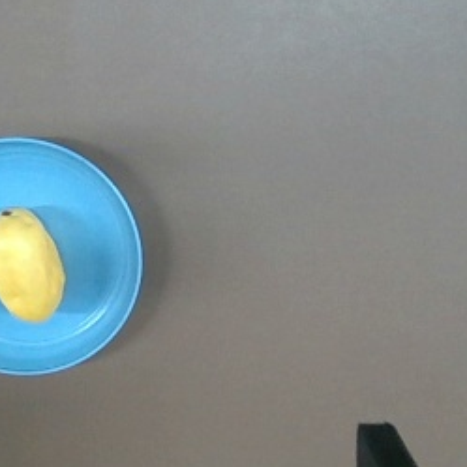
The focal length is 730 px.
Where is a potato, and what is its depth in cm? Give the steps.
Pixel: (21, 267)
Endpoints: (5, 210), (42, 322)
Apparent span = sqrt((42 - 5)^2 + (322 - 210)^2) = 118 px
Real span: about 9.0 cm
Depth = focal length * real span / apparent span = 730 * 9.0 / 118 = 55.7 cm
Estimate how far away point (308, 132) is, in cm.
58.1
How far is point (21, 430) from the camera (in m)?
0.63
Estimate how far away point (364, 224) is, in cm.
59.2
